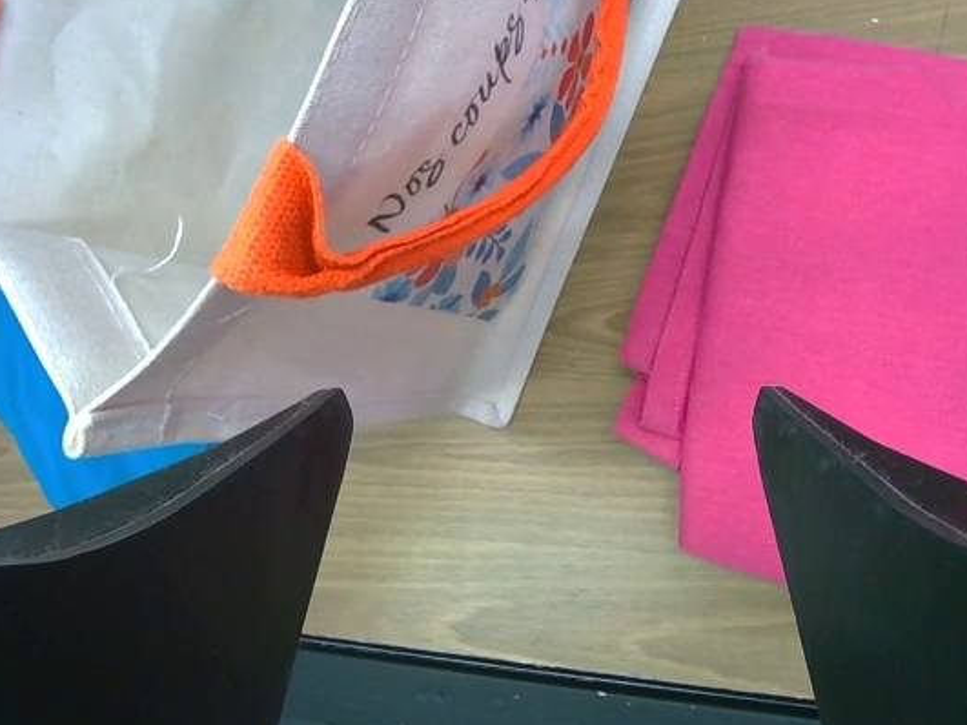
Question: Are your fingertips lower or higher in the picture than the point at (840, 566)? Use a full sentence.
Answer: The fingertips are higher in the picture.

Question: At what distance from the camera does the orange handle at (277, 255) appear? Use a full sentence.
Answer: In camera coordinates, the orange handle at (277, 255) has a depth of 17.6 cm.

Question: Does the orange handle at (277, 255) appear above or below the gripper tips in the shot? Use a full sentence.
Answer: In the shot, the orange handle at (277, 255) is above the gripper tips.

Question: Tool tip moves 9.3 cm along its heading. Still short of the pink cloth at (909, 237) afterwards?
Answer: yes

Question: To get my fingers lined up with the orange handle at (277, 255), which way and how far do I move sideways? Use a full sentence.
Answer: In the left-right direction, the orange handle at (277, 255) is displaced from the claw by 6.8 cm left.

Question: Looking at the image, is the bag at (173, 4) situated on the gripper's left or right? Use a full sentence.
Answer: Aligning the TCP with the bag at (173, 4) requires a shift to the left.

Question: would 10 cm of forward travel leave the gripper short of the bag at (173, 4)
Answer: yes

